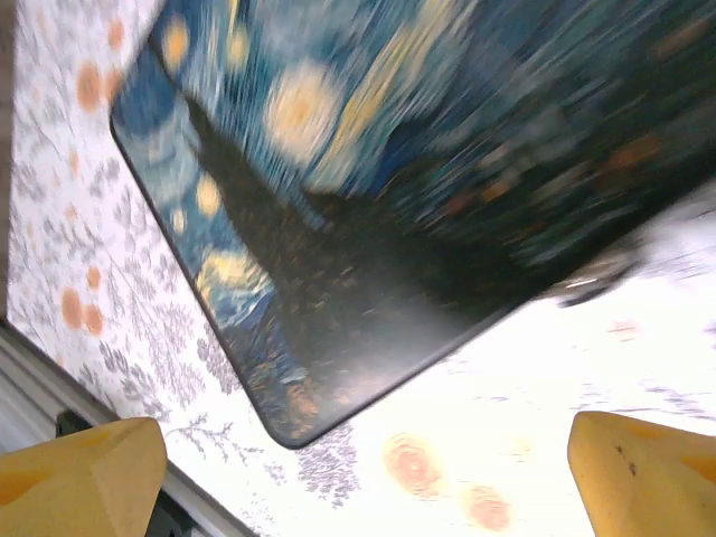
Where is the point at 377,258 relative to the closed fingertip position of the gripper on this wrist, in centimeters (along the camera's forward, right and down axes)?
(3.8, 0.4, -3.8)

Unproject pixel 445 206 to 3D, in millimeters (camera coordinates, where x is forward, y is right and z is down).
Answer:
(118, 23, -17)

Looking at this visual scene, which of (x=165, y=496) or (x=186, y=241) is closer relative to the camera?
(x=186, y=241)

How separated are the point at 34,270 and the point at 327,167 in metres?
0.457

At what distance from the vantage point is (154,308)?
1.116ft

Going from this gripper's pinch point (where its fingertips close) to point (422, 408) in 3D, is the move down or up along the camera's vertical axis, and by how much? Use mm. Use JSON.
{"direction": "down", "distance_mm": 37}

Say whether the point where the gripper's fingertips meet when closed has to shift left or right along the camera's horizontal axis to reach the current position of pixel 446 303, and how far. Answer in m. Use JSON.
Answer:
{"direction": "right", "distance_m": 0.022}

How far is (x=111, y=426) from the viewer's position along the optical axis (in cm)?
8.5

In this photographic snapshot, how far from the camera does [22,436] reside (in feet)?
1.629

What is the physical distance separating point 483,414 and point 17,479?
0.181 meters

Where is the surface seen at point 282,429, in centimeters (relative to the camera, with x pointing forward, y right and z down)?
(15.9, -2.9, 5.9)

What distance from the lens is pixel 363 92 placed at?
0.129 m

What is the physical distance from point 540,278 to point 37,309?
52.1 centimetres

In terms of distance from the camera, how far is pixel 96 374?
399mm

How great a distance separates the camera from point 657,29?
0.091 metres

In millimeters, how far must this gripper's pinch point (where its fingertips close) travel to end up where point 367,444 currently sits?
163

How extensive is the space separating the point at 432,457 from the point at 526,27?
195 mm

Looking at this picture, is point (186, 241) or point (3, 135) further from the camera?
point (3, 135)

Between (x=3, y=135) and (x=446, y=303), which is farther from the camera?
(x=3, y=135)

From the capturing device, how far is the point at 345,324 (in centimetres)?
14.0

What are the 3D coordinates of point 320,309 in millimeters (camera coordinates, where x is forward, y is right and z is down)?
(145, -13, 14)

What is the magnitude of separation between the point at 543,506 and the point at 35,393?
516mm

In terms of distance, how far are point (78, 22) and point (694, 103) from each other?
0.450m

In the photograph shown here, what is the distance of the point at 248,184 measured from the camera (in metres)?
0.157

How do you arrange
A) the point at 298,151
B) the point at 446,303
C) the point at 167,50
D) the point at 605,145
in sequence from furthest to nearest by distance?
the point at 167,50
the point at 298,151
the point at 446,303
the point at 605,145

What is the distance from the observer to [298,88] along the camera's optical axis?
0.141 metres

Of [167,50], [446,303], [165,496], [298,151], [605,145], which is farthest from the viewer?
[165,496]
